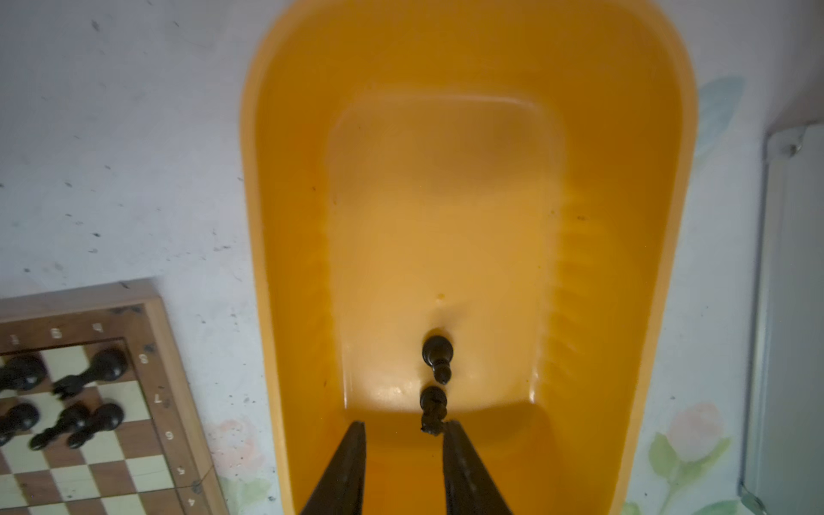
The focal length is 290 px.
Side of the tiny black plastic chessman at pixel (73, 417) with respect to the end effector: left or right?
left
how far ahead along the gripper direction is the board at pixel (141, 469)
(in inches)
2
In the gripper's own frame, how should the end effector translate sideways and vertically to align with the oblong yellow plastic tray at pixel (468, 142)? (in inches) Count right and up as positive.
(1, 3)
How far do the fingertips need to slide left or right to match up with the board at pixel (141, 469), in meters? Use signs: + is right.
-0.17
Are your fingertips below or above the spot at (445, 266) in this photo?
Below
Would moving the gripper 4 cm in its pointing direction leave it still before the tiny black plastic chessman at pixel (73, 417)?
Yes
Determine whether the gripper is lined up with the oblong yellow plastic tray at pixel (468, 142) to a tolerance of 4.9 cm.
No
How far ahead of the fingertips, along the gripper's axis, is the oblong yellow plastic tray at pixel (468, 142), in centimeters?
11
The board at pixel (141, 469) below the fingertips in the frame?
Yes
